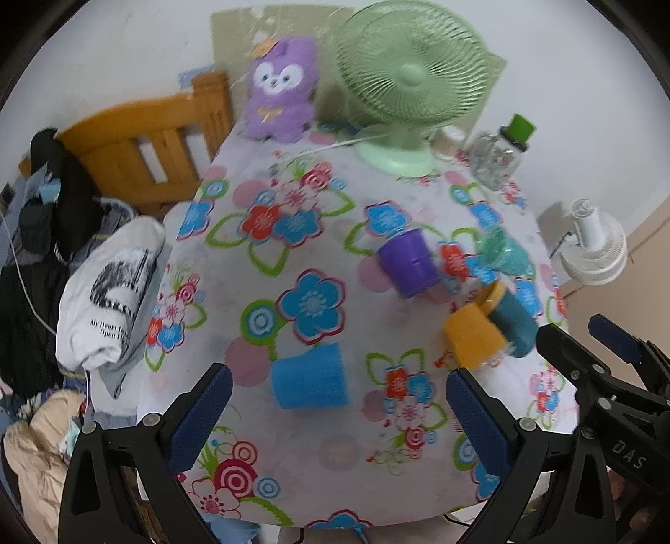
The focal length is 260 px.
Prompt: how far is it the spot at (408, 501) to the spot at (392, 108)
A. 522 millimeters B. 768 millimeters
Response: A.

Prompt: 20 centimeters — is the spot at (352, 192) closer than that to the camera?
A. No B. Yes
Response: A.

